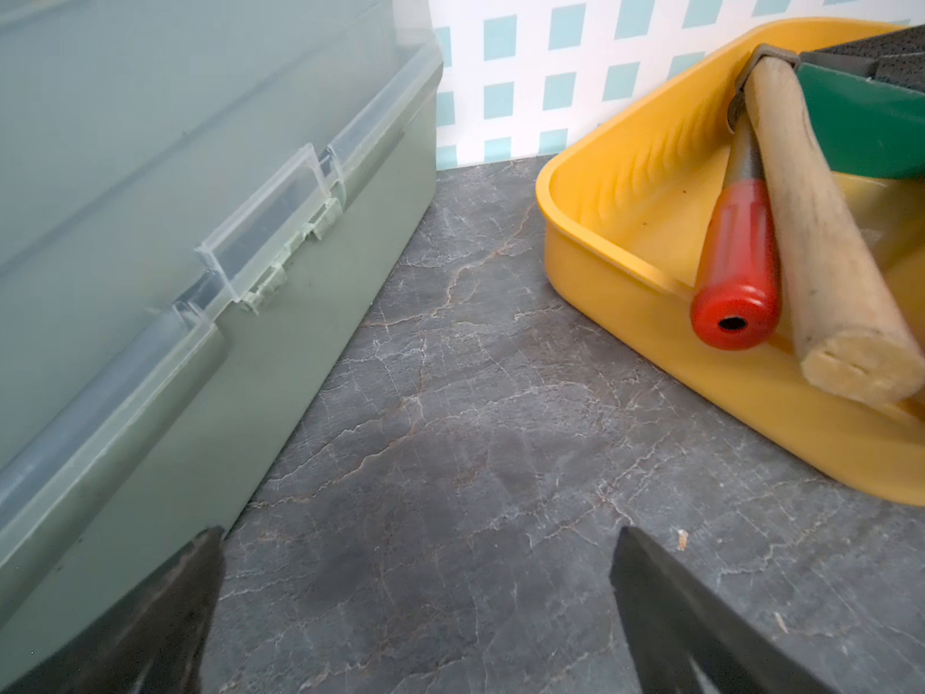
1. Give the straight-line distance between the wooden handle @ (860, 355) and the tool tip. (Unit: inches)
5.5in
